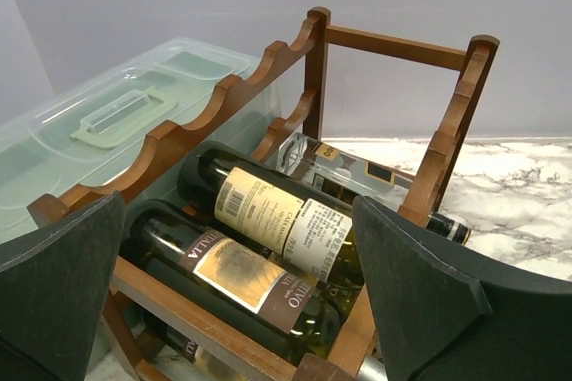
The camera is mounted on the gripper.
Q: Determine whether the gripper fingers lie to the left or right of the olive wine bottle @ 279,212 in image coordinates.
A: left
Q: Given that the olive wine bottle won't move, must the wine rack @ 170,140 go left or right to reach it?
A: right
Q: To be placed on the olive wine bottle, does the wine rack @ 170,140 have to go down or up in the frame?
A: down
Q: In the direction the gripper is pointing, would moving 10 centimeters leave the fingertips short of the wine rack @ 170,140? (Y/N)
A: Y
